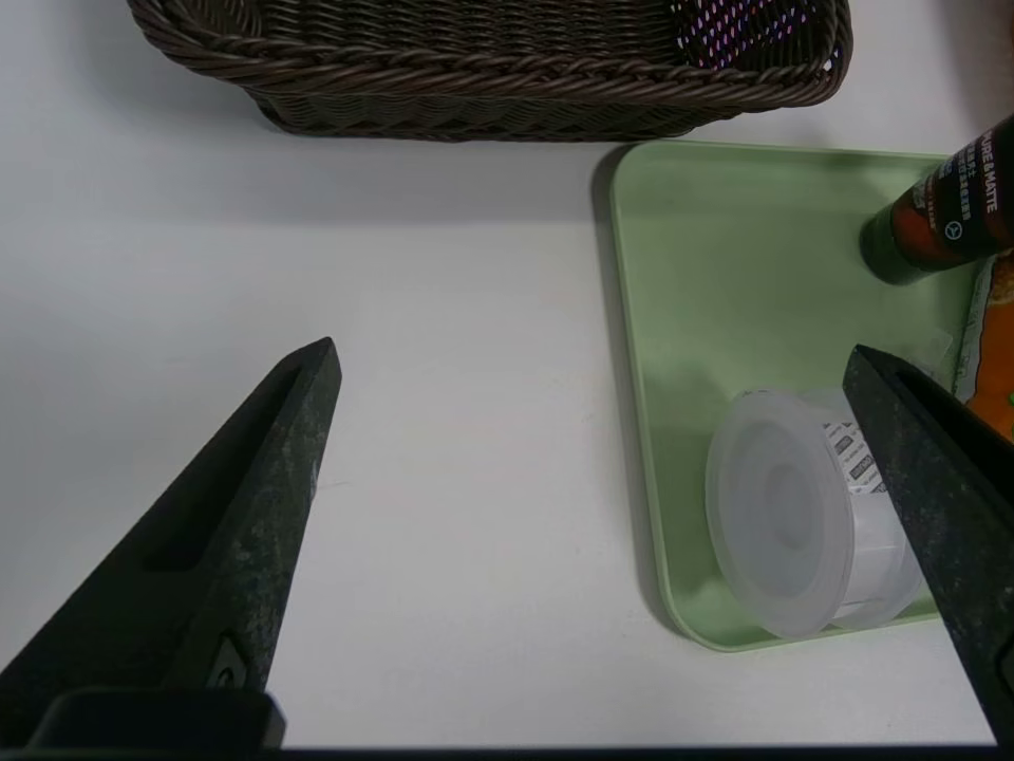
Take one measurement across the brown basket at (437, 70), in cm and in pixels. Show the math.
True size ≈ 26.9 cm
Opposite edges: (192, 70), (845, 70)
Size in pixels = 845 - 192 = 653 px
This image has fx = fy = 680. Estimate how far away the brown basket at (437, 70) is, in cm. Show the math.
Depth = focal length · true size / size in pixels = 680 · 26.9 / 653 = 28.0 cm
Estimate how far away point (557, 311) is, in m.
0.354
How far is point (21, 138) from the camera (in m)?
0.311
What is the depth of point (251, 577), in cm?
8.3
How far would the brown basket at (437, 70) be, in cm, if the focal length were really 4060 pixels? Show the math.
Depth = focal length · true size / size in pixels = 4060 · 26.9 / 653 = 167.2 cm
